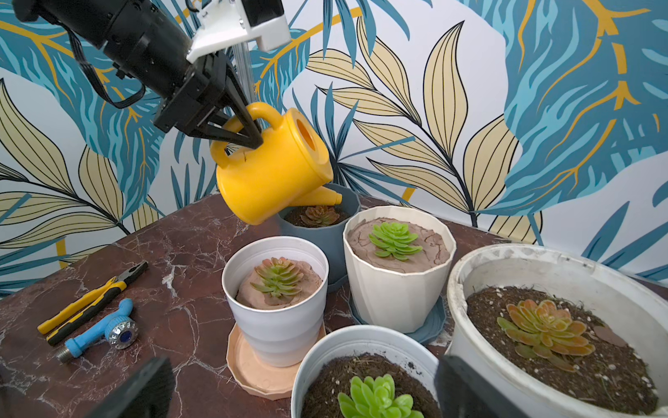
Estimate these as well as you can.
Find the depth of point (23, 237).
That's 0.505 metres.

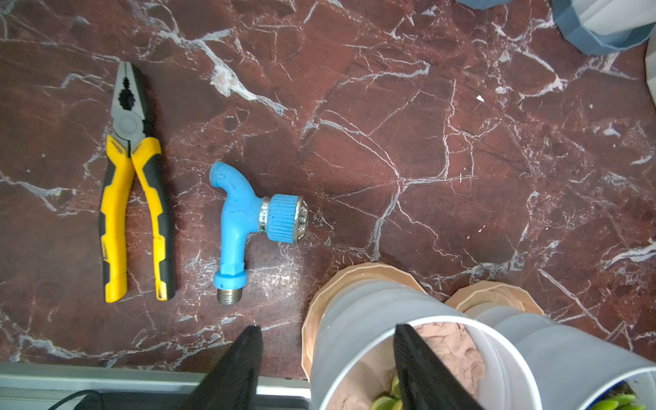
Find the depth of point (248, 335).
That's 0.085 metres.

